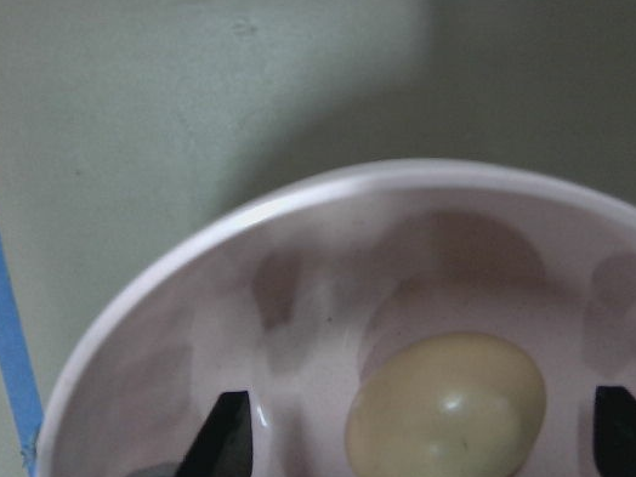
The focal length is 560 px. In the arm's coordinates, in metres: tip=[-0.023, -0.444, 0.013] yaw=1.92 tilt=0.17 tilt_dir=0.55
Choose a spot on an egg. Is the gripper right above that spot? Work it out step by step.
Egg: at (446, 414)
Spot straight below the gripper: (418, 404)
Offset right in the image ≈ 0.006 m
Offset up in the image ≈ 0.006 m
Image right, in the arm's axes = (cos(yaw), sin(yaw)) = (cos(1.92), sin(1.92)) = (-0.342, 0.940)
Image up, in the arm's axes = (-sin(yaw), cos(yaw)) = (-0.940, -0.342)
Move = offset right × image right + offset up × image up = 0.006 × (-0.342, 0.940) + 0.006 × (-0.940, -0.342) = (-0.008, 0.004) m
Goal = tip + move = (-0.023, -0.444) + (-0.008, 0.004) = (-0.031, -0.440) m
Length of the move = √((-0.008)² + 0.004²) = 0.009 m
Lined up (within 0.02 m)? 0.009 < 0.02, so yes
